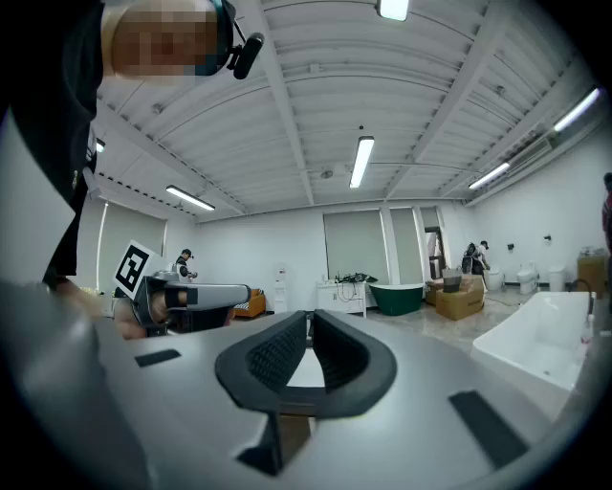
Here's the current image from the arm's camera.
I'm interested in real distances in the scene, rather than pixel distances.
Q: distance between the spot at (201, 215) and the spot at (436, 224)?
23.8 ft
Guess how far the spot at (436, 224) is from the lens.
11.4 ft
What's the front-to-back distance from the spot at (393, 126) to the spot at (365, 188), relative to the camera?
5.7 ft
